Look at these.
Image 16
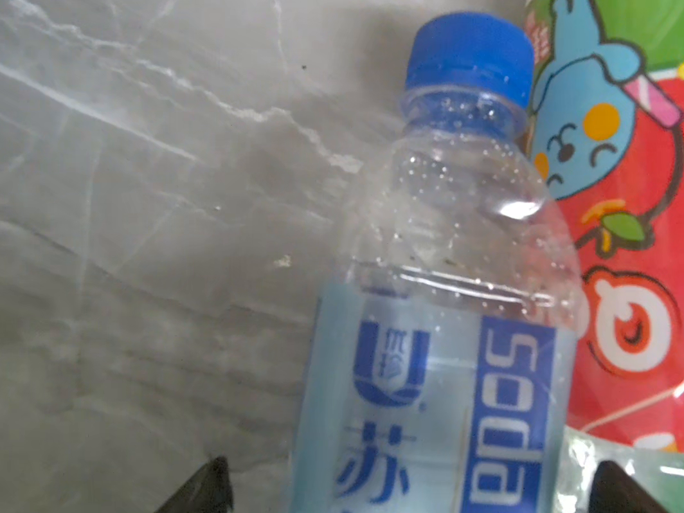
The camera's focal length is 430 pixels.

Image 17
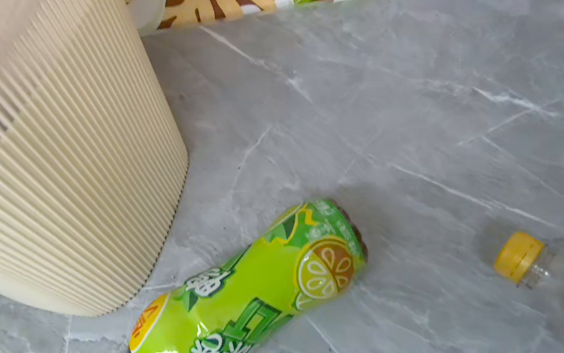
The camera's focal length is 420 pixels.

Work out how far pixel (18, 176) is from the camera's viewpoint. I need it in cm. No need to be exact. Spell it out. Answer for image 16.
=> Twelve centimetres
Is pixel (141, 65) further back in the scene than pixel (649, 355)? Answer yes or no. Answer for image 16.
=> Yes
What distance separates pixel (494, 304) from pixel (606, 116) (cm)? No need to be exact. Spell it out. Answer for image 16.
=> Five centimetres
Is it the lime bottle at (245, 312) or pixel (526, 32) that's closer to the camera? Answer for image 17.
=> The lime bottle at (245, 312)
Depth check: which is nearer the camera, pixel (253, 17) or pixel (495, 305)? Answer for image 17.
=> Pixel (495, 305)
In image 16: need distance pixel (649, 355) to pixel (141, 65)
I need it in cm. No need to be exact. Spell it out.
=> Fourteen centimetres
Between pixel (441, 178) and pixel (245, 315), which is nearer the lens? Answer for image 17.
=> Pixel (245, 315)
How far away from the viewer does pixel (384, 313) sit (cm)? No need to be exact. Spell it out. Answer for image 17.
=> Thirty-two centimetres
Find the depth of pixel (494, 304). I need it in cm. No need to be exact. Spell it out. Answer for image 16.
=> Eight centimetres
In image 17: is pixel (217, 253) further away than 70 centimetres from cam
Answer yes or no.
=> No
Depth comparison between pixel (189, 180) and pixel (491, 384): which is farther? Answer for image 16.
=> Pixel (189, 180)
